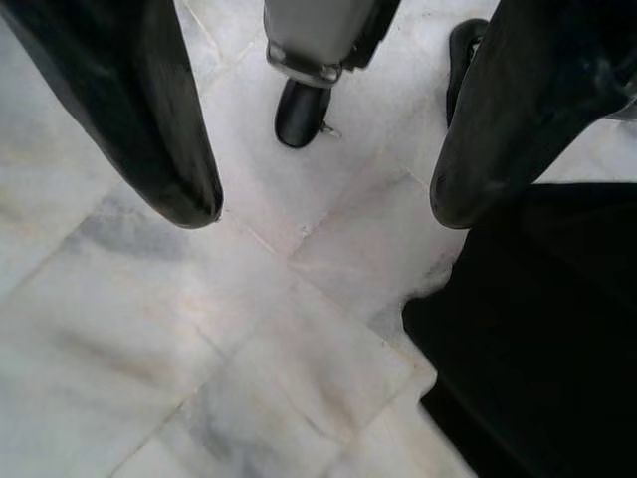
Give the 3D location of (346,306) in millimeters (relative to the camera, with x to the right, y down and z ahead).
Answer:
(44, 96, 659)

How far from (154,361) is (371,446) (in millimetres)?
401

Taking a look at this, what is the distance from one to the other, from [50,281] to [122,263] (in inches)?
4.49

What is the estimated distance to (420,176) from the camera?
0.638 metres

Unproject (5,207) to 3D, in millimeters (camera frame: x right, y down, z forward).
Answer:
(-472, -62, 585)

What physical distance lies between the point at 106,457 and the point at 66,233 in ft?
1.226

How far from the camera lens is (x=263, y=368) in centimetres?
65.8

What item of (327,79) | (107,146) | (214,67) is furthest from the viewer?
(214,67)

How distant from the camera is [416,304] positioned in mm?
637

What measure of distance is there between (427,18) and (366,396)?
62.3 cm

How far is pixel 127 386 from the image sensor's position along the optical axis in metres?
0.638

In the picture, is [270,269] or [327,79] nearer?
[327,79]

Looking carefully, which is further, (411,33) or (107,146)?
(411,33)

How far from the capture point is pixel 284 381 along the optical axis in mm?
665

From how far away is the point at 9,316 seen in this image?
60.7cm

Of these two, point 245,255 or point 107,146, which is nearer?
point 107,146

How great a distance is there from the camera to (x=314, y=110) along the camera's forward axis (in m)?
0.571

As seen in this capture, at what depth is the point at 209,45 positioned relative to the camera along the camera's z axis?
0.576 metres

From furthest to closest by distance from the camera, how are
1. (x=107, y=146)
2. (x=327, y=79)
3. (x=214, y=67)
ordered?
(x=214, y=67) > (x=327, y=79) > (x=107, y=146)

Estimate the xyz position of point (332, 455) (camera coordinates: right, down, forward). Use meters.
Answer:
(0.022, 0.363, 0.693)

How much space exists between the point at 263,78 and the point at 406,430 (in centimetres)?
63.9

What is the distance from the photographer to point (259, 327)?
0.648 meters

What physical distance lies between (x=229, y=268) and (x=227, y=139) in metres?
0.199
